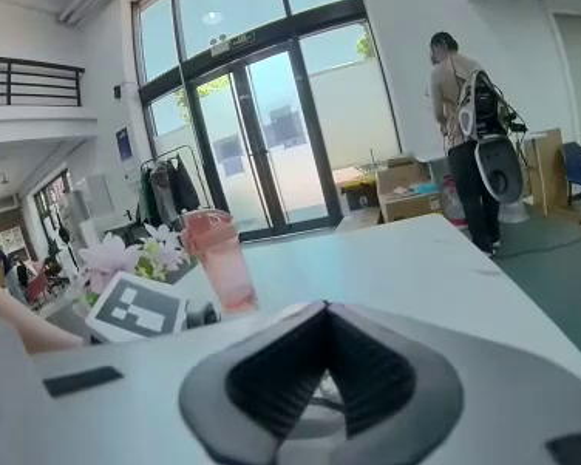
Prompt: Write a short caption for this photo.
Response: Gripper over a white table in a bright room

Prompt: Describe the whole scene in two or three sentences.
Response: A gripper reaches over a white table that holds a translucent pink bottle, some pale flowers and a card with a black-and-white square marker. Behind it, tall glass doors let in daylight beside a rack of hanging clothes. On the right, someone stands facing away, carrying equipment on their back.

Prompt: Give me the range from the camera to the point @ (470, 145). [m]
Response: Around 1.15m.

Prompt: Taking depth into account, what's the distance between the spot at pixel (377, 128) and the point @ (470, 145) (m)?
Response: Around 1.35m.

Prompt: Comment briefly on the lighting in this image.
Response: Bright daylight through the glass doors

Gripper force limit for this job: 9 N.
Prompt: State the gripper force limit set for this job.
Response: The gripper force limit is 9 N.

